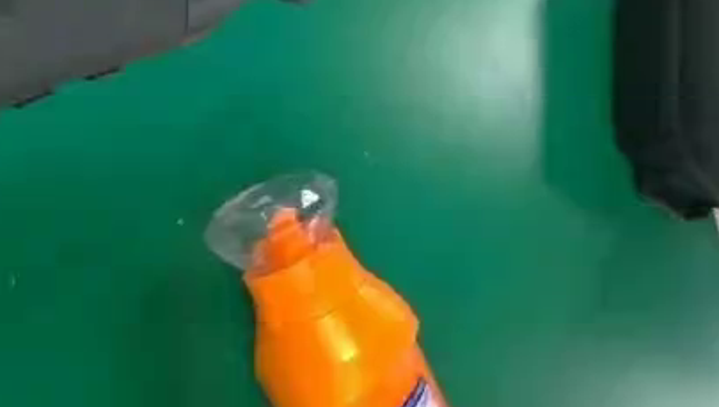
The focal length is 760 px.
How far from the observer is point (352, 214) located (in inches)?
16.85

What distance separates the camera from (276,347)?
0.327 metres

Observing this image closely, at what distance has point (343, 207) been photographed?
0.423 metres

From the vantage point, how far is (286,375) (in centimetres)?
32.7

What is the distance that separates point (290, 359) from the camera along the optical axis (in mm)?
325

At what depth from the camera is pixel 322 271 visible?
12.76 inches
